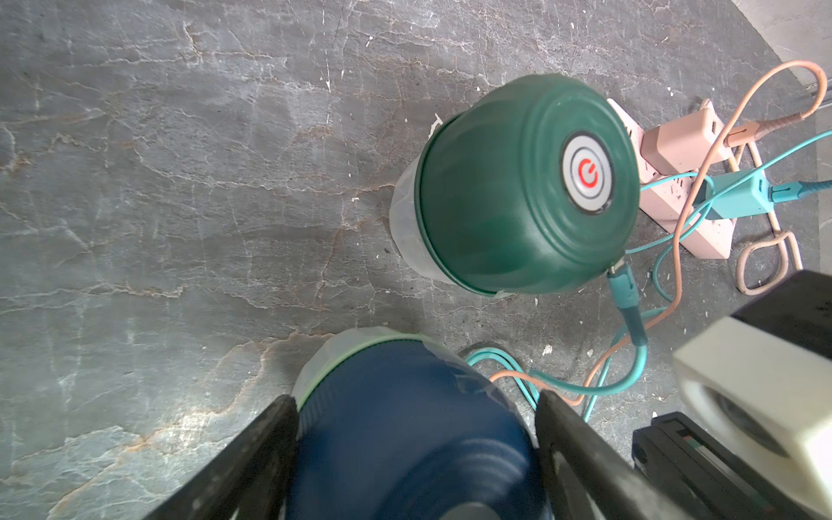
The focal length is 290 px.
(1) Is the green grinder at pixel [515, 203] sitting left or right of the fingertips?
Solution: Easy: right.
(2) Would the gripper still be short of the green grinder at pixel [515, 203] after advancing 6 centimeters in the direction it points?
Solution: no
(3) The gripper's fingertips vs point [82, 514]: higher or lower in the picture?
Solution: The gripper's fingertips are higher in the picture.
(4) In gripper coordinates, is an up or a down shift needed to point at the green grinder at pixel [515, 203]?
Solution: Go up.
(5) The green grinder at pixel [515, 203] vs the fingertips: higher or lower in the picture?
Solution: In the picture, the green grinder at pixel [515, 203] appears higher than the fingertips.
